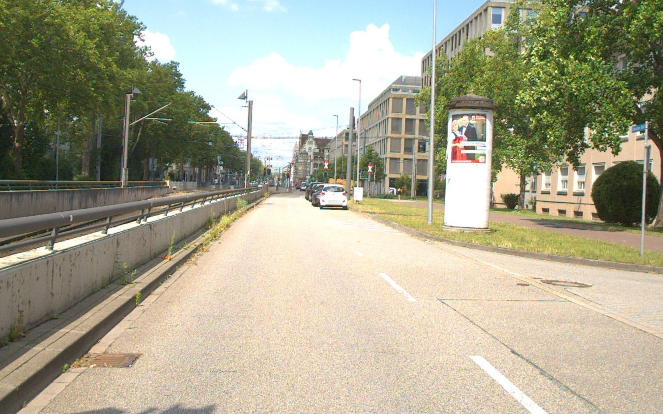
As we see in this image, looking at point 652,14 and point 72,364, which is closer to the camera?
point 72,364

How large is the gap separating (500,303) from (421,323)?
2023 millimetres

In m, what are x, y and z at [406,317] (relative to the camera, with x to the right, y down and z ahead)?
(0.91, 1.28, 8.90)

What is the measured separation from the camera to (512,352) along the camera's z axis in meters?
7.20

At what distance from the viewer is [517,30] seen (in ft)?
166

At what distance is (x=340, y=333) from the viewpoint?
26.0 feet

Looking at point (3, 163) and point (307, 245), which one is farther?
point (3, 163)

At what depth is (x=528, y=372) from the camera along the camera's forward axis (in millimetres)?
6446

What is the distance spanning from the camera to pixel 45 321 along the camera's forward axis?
6.80 metres

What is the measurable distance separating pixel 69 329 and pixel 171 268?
5153 mm

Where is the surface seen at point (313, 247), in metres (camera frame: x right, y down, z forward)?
(-0.47, 0.97, 18.15)

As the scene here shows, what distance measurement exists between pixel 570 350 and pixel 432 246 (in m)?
12.4

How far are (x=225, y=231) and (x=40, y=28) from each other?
32.5 metres

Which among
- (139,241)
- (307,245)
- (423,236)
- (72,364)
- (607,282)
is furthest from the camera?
(423,236)

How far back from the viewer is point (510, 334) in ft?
26.5

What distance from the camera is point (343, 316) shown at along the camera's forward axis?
882 cm

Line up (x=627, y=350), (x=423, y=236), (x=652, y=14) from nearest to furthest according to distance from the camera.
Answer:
(x=627, y=350) → (x=423, y=236) → (x=652, y=14)

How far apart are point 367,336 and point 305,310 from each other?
5.04 feet

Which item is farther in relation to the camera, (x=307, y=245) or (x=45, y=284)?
(x=307, y=245)

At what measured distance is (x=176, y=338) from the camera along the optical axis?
7375 mm

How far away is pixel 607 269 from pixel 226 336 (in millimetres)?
11966

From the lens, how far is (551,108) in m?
32.2

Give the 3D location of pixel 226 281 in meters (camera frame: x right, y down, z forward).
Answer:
(-1.70, 1.15, 11.65)
